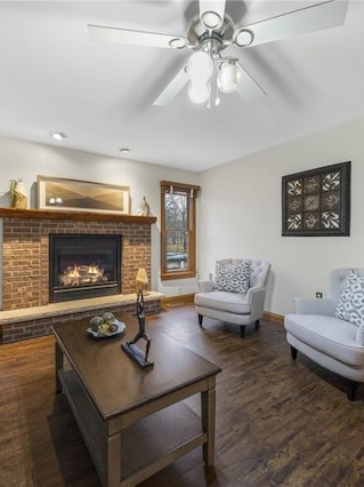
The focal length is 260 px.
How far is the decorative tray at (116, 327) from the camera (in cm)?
175.7
